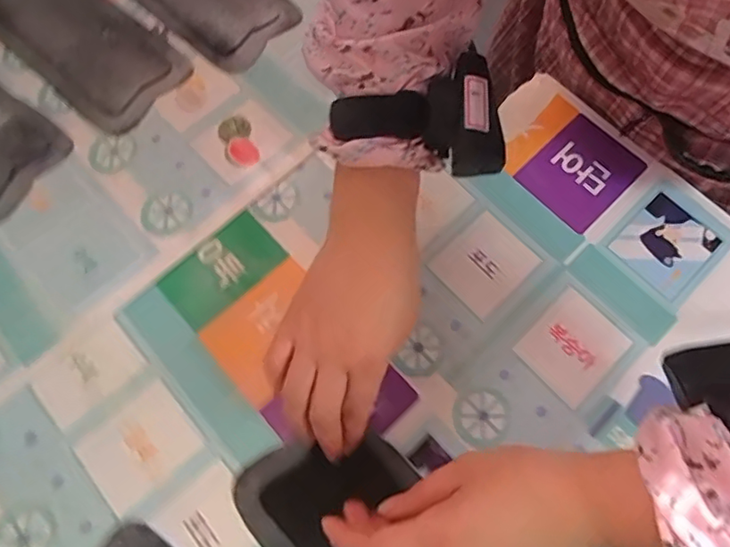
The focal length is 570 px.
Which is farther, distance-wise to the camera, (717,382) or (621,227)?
(621,227)

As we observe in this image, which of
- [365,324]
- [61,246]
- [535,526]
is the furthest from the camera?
[61,246]

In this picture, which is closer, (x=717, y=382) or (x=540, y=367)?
(x=717, y=382)

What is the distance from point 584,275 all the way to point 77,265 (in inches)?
14.95

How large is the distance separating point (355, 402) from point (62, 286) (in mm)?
241

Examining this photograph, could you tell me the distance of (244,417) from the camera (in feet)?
1.35

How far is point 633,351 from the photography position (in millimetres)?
398

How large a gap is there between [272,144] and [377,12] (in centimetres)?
19.6

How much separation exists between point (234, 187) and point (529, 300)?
0.807 feet

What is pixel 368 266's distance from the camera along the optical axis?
1.123ft

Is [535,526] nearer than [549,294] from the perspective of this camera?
Yes

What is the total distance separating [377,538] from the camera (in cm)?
30.8

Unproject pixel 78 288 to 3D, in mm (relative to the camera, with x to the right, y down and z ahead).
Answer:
(-206, 8, 442)

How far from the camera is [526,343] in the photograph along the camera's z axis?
41.0cm

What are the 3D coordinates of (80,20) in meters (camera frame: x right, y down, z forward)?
(-0.255, -0.230, 0.519)

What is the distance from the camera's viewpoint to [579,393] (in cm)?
39.5

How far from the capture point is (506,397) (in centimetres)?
39.9

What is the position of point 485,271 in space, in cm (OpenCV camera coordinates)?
(9.3, -0.3, 42.8)

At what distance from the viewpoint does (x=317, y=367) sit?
13.78 inches

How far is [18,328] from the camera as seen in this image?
436 millimetres

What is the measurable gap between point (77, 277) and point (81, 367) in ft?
0.22

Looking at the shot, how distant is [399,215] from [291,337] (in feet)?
0.32

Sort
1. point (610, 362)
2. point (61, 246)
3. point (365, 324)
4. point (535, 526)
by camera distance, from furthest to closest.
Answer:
1. point (61, 246)
2. point (610, 362)
3. point (365, 324)
4. point (535, 526)
